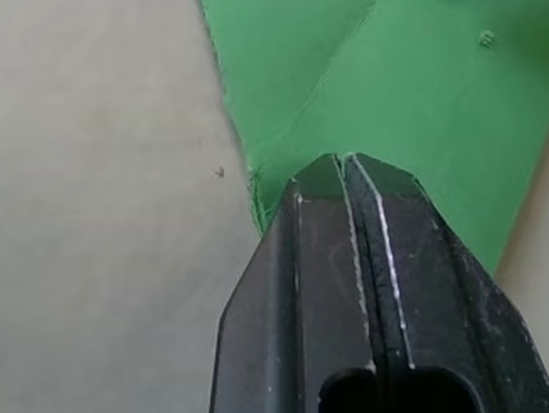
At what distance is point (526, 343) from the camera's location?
0.064 m

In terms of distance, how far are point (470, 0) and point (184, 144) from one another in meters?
0.063

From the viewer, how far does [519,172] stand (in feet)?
0.368

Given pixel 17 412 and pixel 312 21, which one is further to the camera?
pixel 312 21

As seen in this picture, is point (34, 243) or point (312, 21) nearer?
point (34, 243)

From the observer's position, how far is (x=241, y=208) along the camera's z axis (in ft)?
0.319

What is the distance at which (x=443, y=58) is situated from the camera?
117 mm

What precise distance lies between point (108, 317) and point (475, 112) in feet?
0.225

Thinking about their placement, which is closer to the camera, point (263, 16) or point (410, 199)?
point (410, 199)

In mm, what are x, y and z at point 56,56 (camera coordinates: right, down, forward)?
(-35, -24, 104)

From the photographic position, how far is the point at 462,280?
68 mm

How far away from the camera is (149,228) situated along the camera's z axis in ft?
0.309

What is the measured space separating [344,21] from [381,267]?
62mm

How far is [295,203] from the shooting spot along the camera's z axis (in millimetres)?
81

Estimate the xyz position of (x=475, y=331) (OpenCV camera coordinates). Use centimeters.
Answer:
(1.9, 1.2, 6.3)

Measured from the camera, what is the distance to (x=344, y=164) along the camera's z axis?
3.76 inches

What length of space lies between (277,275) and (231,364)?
10 mm

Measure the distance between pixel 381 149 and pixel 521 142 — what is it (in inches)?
1.04

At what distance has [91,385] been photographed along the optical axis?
0.084 metres

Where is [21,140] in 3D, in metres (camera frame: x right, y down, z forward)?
(-0.037, -0.010, 0.097)
